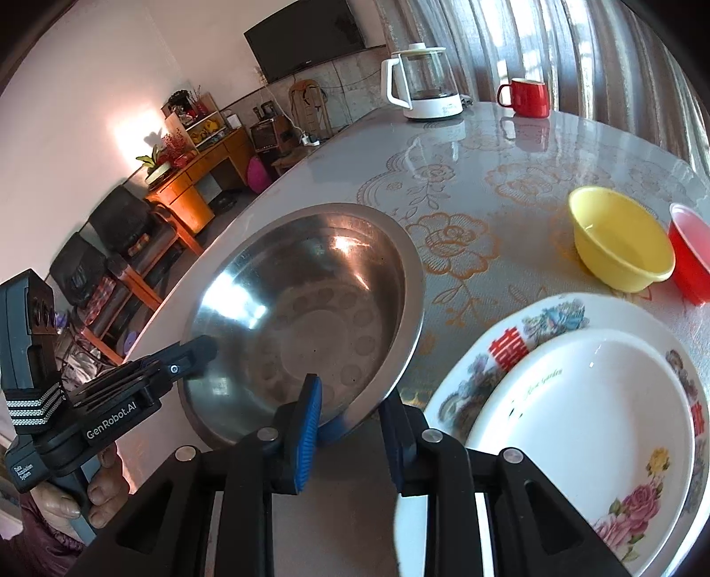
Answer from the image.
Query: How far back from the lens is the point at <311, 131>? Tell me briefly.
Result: The point at <311, 131> has a depth from the camera of 193.2cm.
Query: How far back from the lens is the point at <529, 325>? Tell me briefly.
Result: The point at <529, 325> has a depth from the camera of 11.9cm.
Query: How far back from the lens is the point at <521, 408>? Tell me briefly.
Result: The point at <521, 408> has a depth from the camera of 11.0cm.
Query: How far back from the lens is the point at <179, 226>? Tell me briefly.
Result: The point at <179, 226> has a depth from the camera of 204.0cm.
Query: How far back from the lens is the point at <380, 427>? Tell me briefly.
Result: The point at <380, 427> has a depth from the camera of 15.2cm.
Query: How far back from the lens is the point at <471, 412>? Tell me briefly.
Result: The point at <471, 412> has a depth from the camera of 10.8cm.
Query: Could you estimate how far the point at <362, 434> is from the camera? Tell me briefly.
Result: From the viewpoint of this photo, the point at <362, 434> is 15.2cm away.
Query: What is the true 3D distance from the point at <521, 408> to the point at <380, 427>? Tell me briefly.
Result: distance from the point at <521, 408> to the point at <380, 427> is roughly 8.2cm
